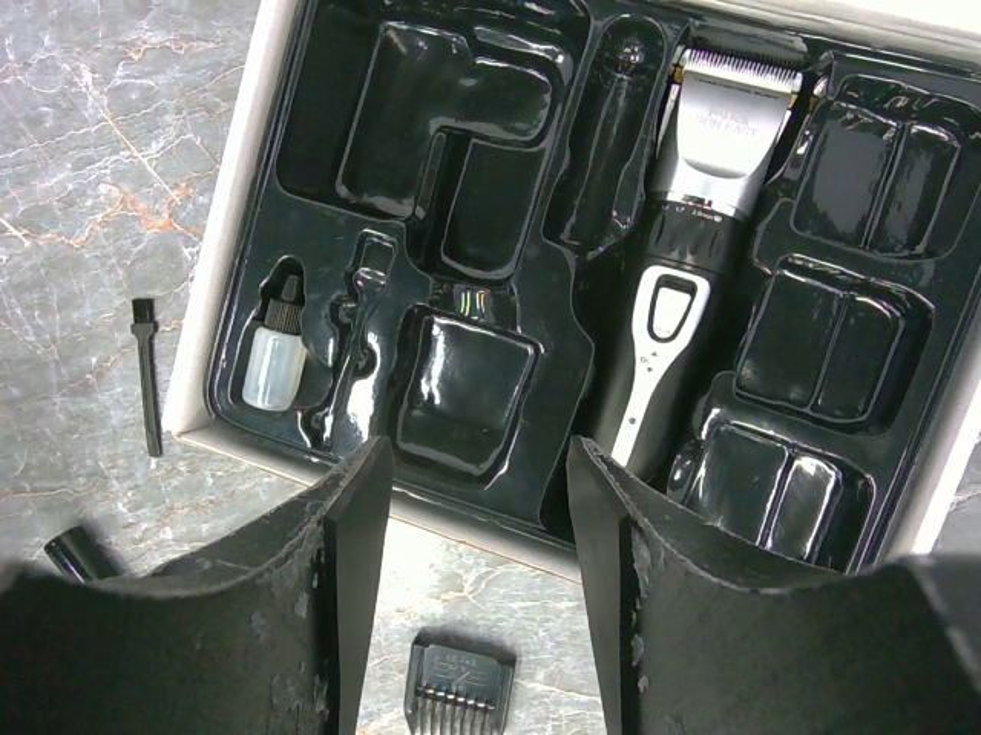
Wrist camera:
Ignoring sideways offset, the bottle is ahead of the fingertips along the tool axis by 3 inches.
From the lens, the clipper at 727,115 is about 8 inches away.
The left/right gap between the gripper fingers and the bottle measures 3 inches to the left.
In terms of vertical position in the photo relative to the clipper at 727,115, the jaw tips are further down.
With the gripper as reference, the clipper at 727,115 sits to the right.
